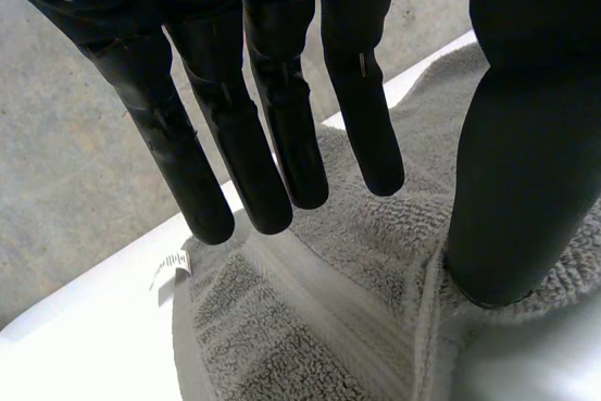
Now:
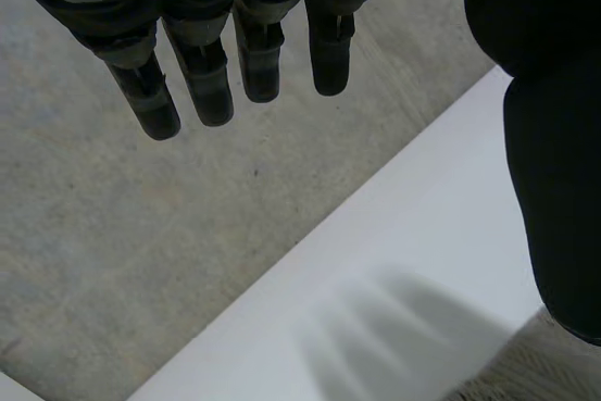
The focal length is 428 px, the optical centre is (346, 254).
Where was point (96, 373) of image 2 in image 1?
[4, 280]
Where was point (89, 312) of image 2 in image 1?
[5, 225]
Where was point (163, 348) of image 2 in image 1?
[71, 267]
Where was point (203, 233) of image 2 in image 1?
[121, 174]
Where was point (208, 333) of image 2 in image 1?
[113, 258]
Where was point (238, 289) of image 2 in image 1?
[146, 227]
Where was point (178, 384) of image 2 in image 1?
[79, 292]
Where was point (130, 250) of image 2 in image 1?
[52, 177]
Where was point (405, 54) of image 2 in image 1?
[315, 57]
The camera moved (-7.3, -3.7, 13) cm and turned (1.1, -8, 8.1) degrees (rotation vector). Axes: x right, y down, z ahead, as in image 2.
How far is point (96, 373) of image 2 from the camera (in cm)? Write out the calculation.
In image 1: (4, 280)
Lens distortion: small
With the camera's turn undone = (4, 280) rotated by (-1.1, 8, -8.1) degrees = (99, 325)
Shift in y = 325 - 373 = -48 px
Pixels from centre = 325 - 254 = 71 px
Depth = (focal length * move down - pixels from centre * move ahead) / shift = (428 * (-3.7) - 71 * 13) / (-48) = (-1583.6 - 923) / (-48) = -2506.6 / (-48) = 52.2 cm
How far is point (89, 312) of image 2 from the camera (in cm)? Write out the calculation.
In image 1: (5, 225)
Lens distortion: small
With the camera's turn undone = (5, 225) rotated by (-1.1, 8, -8.1) degrees = (93, 275)
Shift in y = 275 - 312 = -37 px
Pixels from centre = 275 - 254 = 21 px
Depth = (focal length * move down - pixels from centre * move ahead) / shift = (428 * (-3.7) - 21 * 13) / (-37) = (-1583.6 - 273) / (-37) = -1856.6 / (-37) = 50.2 cm
